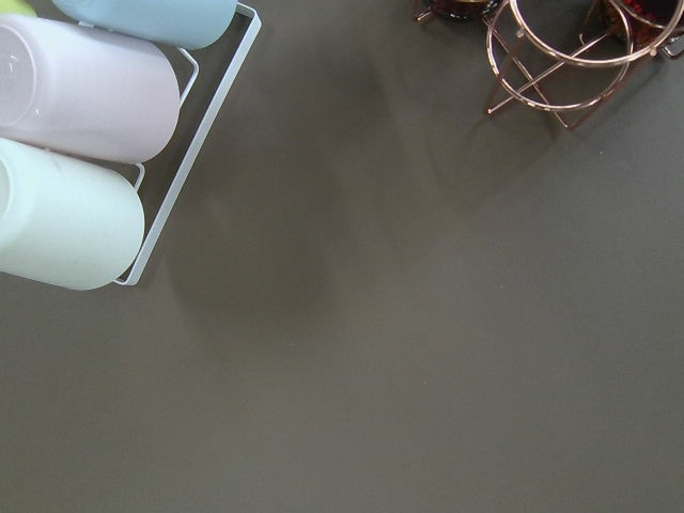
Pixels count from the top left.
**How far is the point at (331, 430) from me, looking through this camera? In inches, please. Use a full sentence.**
The point at (331, 430) appears at a camera distance of 14.5 in.

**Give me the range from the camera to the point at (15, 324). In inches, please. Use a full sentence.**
Looking through the camera, the point at (15, 324) is about 16.2 in away.

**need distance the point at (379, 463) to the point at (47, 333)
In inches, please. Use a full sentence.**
The point at (379, 463) and the point at (47, 333) are 11.3 in apart.

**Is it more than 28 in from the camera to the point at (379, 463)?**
no

